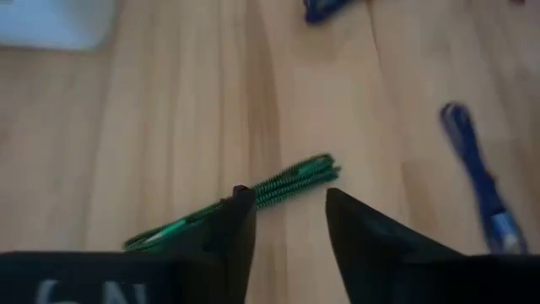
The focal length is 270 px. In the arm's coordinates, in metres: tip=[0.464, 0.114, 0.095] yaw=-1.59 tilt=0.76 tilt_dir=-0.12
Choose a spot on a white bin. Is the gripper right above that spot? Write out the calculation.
White bin: at (68, 24)
Going straight down, the gripper lands at: (272, 235)
Offset right in the picture ~ -0.162 m
Offset up in the picture ~ 0.148 m
Picture right, in the arm's axes = (cos(yaw), sin(yaw)) = (cos(-1.59), sin(-1.59)) = (-0.019, -1.000)
Picture up, in the arm's axes = (-sin(yaw), cos(yaw)) = (1.000, -0.019)
Move = offset right * picture right + offset up * picture up = -0.162 * (-0.019, -1.000) + 0.148 * (1.000, -0.019) = (0.151, 0.159) m
Goal = tip + move = (0.464, 0.114) + (0.151, 0.159) = (0.615, 0.273) m
Length of the move = sqrt(0.151**2 + 0.159**2) = 0.219 m
Lined up (within 0.02 m)? 0.219 >= 0.02, so no
